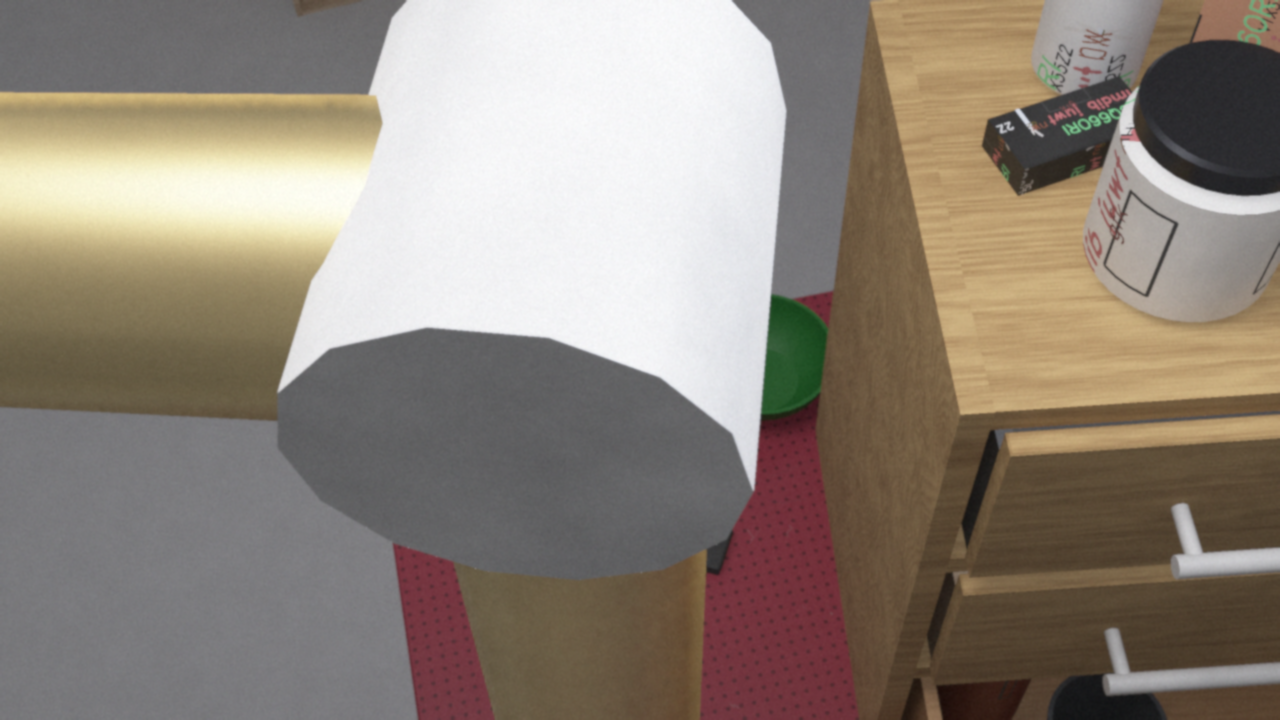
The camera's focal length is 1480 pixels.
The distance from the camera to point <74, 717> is 1715 mm.
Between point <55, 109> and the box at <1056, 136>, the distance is 487 mm.
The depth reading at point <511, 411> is 292 mm.
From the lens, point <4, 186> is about 327 mm away.
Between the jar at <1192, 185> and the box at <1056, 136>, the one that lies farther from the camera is the box.
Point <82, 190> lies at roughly 323 mm from the camera.
